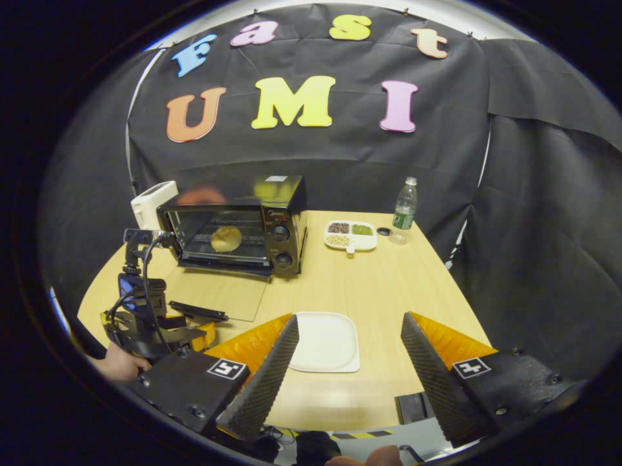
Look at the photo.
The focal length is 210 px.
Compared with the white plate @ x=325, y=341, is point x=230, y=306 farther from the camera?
yes
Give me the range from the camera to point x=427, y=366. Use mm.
74 mm
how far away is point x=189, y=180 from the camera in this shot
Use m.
0.841 m
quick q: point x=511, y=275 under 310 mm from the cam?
no
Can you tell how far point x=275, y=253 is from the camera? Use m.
0.454 m
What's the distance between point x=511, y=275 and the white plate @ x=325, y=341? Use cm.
77.2 cm
